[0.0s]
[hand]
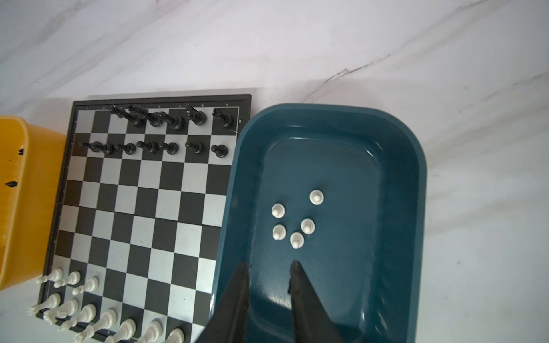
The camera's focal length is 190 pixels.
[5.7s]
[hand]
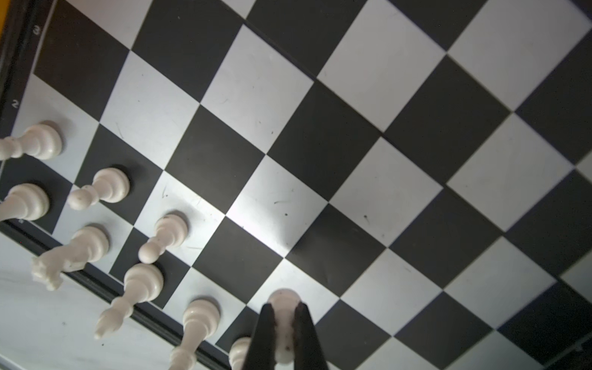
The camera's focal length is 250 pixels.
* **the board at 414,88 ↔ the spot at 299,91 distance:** 46 millimeters
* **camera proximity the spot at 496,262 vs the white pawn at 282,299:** The white pawn at 282,299
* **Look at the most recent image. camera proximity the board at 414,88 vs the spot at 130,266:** The board at 414,88
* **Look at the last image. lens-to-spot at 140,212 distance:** 125 millimeters
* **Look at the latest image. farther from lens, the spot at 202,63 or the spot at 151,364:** The spot at 151,364
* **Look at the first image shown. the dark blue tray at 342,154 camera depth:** 225 millimeters
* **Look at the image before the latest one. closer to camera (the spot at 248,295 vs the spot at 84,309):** The spot at 248,295
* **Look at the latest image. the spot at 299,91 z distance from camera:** 105 millimeters
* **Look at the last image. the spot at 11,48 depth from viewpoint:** 102 millimeters
